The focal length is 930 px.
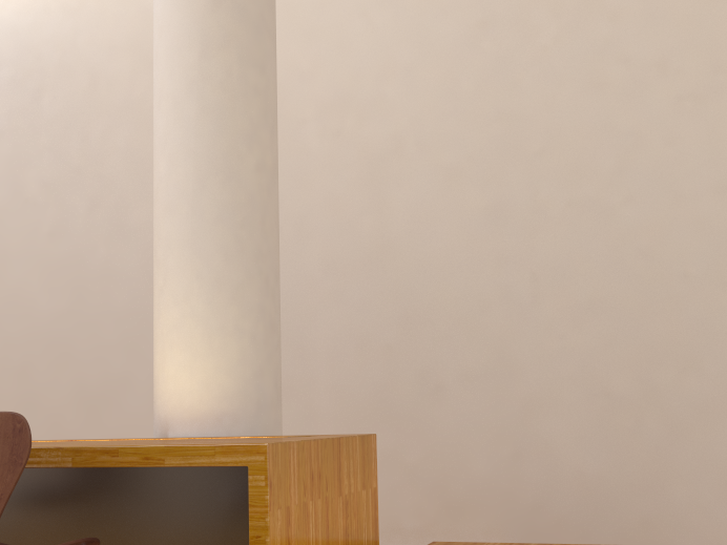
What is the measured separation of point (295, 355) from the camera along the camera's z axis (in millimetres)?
4735

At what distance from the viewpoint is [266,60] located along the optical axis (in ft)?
10.6

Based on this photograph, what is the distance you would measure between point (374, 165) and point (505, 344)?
113 cm

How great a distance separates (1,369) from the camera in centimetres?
530

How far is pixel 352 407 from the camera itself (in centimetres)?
460

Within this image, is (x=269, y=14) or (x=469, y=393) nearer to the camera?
(x=269, y=14)

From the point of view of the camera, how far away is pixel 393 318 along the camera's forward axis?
4.59m

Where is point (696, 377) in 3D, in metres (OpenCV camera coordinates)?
(1.47, 0.47, 4.11)

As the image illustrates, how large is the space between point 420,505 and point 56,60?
3.28m

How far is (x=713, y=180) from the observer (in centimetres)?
420

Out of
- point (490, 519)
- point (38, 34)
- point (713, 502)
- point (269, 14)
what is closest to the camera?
point (269, 14)

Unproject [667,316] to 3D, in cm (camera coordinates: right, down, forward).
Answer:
(137, 20, 418)

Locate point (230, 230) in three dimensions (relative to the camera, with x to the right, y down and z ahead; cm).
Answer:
(-43, -14, 303)

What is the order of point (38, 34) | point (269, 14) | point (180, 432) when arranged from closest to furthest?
point (180, 432) < point (269, 14) < point (38, 34)

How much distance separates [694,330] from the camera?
4134 mm

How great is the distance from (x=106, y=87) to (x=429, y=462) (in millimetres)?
2781

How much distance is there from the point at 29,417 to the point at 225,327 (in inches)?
107

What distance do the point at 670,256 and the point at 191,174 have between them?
7.49 feet

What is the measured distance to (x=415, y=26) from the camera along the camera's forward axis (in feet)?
15.6

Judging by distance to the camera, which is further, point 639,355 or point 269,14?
point 639,355

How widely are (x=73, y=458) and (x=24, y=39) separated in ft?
13.4

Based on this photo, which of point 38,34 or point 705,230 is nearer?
point 705,230

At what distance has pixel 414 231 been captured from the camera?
462 centimetres
